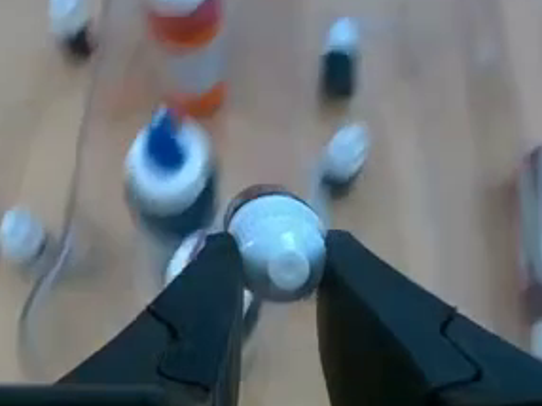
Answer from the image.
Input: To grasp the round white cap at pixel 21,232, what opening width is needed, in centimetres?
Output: 2.2 centimetres.
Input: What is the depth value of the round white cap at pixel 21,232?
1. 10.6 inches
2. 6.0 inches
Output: 1
